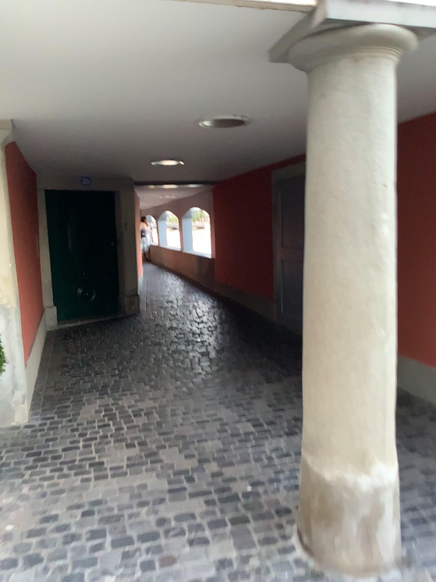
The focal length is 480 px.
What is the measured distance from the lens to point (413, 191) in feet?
12.7

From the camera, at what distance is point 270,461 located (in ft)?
9.51

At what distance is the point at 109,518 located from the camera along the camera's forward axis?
94.1 inches

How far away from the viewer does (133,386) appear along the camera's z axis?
13.8ft

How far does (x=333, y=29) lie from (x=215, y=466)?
232cm

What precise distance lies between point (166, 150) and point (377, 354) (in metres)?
3.47

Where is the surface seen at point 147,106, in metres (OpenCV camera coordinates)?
(-0.43, -1.09, 2.95)

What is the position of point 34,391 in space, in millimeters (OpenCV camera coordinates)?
(-1564, 909, 4121)

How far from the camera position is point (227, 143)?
4555 mm

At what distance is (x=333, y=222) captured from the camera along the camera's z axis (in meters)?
1.90

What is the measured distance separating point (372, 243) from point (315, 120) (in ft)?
1.72

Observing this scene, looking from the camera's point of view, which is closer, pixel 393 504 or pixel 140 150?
pixel 393 504

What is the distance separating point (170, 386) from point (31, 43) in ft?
9.71

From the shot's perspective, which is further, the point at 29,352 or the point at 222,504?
the point at 29,352

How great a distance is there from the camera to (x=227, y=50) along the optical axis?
2.06m

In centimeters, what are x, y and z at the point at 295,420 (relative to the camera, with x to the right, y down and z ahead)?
(56, 97, 346)

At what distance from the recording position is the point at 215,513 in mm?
2410

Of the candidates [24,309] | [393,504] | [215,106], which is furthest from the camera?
[24,309]

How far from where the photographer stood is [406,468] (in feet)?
9.21

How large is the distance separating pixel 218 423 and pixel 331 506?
4.87 ft

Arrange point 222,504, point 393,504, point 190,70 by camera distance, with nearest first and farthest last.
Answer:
point 393,504 < point 190,70 < point 222,504

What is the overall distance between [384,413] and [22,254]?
3115 mm

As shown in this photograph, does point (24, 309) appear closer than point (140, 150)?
Yes
